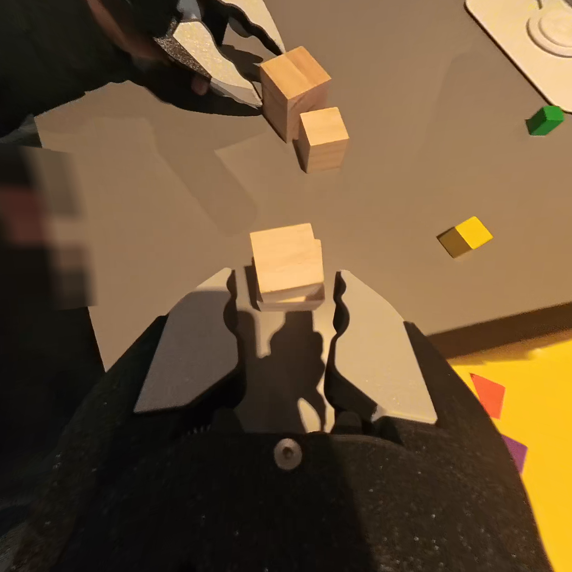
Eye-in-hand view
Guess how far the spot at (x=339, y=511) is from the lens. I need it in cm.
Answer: Close to 4.1 cm.
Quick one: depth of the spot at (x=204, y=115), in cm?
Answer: 27.8 cm, roughly.
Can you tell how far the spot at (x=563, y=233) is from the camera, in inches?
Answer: About 9.9 in from the camera.
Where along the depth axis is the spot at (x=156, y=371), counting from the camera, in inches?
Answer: Somewhere near 2.7 in.
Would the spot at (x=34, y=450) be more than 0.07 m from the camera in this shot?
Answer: Yep.
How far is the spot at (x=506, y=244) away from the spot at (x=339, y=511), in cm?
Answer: Around 31.1 cm, point to point.
